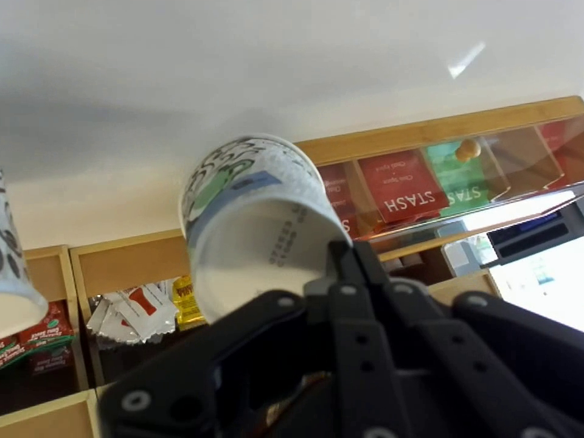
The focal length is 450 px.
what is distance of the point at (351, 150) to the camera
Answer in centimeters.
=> 38.2 cm.
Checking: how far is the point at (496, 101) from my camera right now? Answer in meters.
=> 0.432 m.
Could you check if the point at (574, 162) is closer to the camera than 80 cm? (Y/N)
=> Y.
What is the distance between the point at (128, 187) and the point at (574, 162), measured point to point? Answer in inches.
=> 16.3 in.
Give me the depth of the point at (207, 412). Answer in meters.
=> 0.085 m.
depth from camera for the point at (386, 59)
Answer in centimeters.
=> 30.2 cm.
